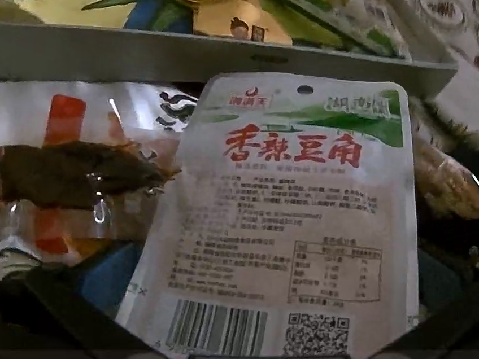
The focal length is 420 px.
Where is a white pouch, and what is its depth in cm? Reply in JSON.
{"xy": [293, 211], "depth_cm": 14.6}
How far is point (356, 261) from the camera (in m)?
0.131
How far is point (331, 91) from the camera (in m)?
0.187
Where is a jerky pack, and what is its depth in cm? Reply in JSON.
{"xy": [56, 178], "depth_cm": 13.8}
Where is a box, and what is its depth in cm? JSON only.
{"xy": [151, 57], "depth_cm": 20.4}
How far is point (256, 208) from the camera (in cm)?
14.7
